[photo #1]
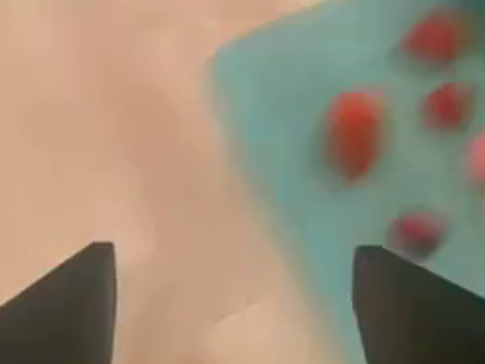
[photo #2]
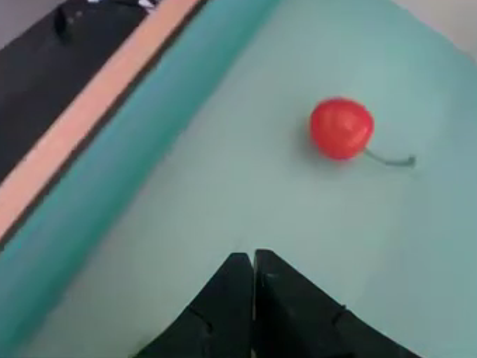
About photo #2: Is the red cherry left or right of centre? right
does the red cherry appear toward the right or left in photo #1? right
